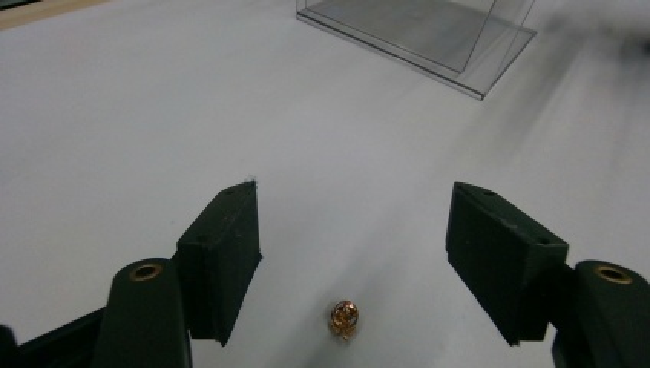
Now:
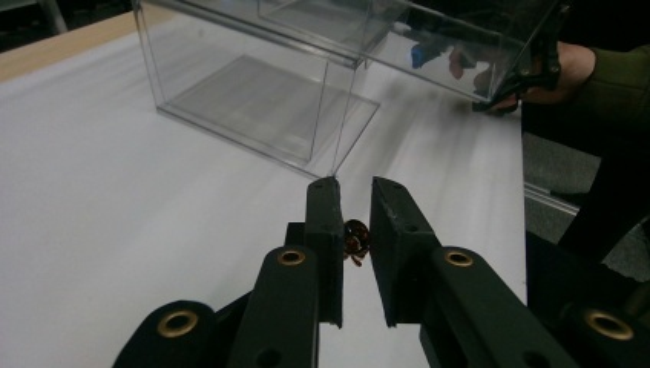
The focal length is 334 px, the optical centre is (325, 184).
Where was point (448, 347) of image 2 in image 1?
on the gripper
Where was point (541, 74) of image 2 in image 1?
out of view
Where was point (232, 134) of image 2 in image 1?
[373, 42]
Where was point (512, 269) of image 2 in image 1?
out of view
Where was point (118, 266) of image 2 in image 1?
[266, 140]
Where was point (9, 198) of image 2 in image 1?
[171, 73]
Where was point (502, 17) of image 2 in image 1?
moved
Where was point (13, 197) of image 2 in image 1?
[173, 72]
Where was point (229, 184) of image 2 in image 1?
[372, 86]
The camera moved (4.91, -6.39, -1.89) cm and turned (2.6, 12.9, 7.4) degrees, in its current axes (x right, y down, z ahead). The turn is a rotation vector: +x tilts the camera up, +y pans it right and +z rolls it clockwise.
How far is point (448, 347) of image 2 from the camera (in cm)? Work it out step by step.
In image 1: it moves with the camera, so can't triangulate
Depth ~ 6.7 cm
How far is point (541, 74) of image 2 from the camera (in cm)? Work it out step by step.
In image 1: out of view, so can't triangulate
Depth ~ 29.0 cm
